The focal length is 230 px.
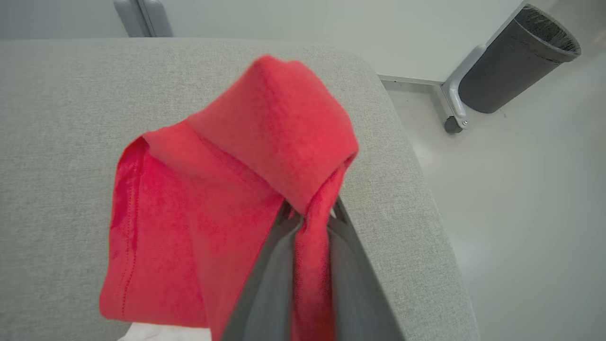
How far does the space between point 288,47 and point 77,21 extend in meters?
0.60

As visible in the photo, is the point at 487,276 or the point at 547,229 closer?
the point at 487,276

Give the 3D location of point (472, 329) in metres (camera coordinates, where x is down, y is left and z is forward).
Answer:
(0.153, -0.162, 0.216)

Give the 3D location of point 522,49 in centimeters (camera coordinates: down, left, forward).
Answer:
(-36.7, -67.0, 67.8)

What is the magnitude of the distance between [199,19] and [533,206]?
1153 mm

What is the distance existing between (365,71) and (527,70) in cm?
72.0

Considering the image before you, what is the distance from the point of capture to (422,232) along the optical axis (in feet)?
0.83

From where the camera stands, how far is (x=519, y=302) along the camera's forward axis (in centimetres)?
57.0

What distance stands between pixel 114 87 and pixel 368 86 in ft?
1.10

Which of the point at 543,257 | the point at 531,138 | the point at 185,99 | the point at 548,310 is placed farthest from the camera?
the point at 531,138

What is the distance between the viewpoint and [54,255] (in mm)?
178

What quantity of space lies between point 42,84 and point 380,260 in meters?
0.41

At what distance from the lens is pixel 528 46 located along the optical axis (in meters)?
0.67

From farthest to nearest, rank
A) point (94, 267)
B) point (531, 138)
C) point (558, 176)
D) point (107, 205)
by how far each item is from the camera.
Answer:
point (531, 138)
point (558, 176)
point (107, 205)
point (94, 267)

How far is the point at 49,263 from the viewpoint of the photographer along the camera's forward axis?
17.5 centimetres

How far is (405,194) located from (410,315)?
0.12m

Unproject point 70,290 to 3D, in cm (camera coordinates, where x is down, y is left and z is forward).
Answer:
(9.4, 18.0, 17.1)

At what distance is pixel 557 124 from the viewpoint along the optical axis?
0.95m

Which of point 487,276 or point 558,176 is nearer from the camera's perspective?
point 487,276

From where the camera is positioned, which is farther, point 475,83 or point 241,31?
point 475,83

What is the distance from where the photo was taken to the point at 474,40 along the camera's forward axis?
0.73m

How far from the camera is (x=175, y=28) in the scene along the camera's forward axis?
62.0cm

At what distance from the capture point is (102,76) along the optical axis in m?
0.27
